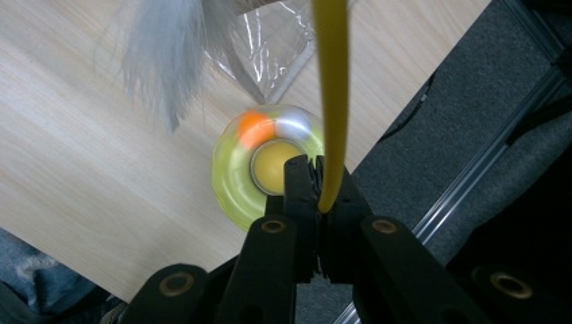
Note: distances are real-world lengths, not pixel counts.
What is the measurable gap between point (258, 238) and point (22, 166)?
34.9 centimetres

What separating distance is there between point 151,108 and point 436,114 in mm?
1031

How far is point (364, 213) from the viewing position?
0.261 feet

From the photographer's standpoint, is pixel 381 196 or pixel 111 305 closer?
pixel 111 305

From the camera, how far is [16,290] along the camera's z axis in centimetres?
32.7

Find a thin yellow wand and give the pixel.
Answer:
[331, 95]

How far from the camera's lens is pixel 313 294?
1073 mm

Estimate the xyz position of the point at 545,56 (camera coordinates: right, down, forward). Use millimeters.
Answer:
(984, -399, 1102)

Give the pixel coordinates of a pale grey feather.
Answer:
(162, 61)

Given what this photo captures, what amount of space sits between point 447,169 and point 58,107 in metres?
1.164

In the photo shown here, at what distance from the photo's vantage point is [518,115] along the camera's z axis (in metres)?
1.116

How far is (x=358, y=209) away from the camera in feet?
0.259

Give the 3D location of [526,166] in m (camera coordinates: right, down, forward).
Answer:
(0.951, 0.020, 1.147)

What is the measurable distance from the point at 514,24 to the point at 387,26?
1.075 m

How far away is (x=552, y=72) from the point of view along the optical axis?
3.658 ft

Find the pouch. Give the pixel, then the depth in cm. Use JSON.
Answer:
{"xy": [266, 43], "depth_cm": 31.9}

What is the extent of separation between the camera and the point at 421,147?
1.072m

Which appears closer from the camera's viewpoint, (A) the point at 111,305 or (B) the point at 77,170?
(B) the point at 77,170

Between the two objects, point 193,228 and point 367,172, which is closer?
point 193,228

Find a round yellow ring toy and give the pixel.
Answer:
(232,176)

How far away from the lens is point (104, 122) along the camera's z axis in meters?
0.305
